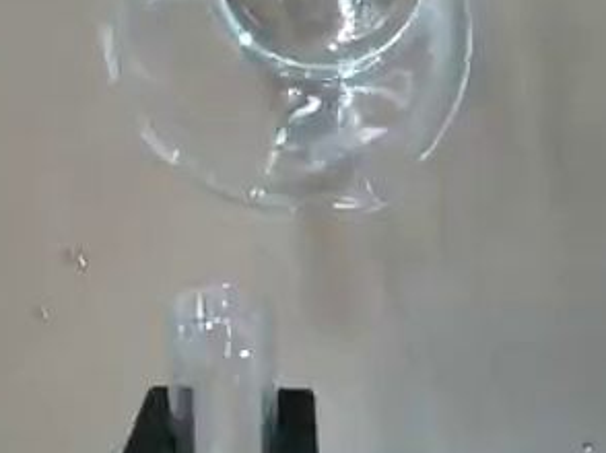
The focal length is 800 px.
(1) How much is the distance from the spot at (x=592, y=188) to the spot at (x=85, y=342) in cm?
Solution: 19.8 cm.
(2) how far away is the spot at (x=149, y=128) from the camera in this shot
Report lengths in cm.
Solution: 27.4 cm.
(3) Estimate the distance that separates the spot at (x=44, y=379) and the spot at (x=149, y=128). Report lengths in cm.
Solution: 12.2 cm.
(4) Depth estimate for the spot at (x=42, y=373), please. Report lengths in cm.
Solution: 32.5 cm.
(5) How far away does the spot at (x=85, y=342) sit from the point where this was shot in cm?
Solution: 31.7 cm.
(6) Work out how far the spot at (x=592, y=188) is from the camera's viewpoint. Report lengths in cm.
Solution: 27.2 cm.
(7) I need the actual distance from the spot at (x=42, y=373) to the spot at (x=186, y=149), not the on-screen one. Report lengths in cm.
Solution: 11.9 cm.
